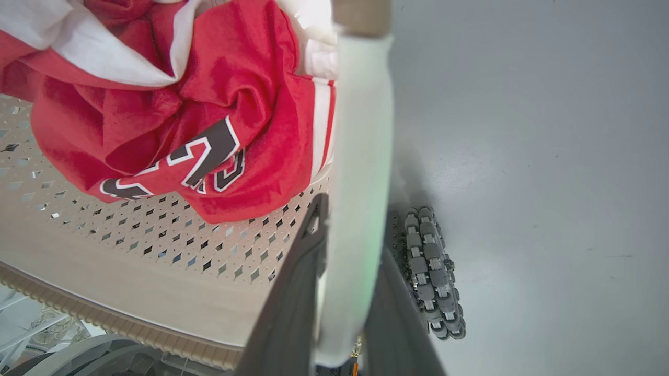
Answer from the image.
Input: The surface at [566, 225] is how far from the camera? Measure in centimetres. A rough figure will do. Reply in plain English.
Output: The surface at [566, 225] appears at a camera distance of 41 cm.
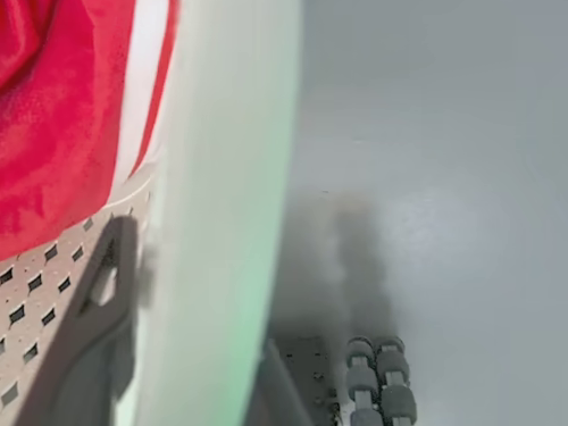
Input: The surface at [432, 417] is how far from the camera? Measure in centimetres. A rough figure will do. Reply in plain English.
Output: The surface at [432, 417] appears at a camera distance of 50 cm.
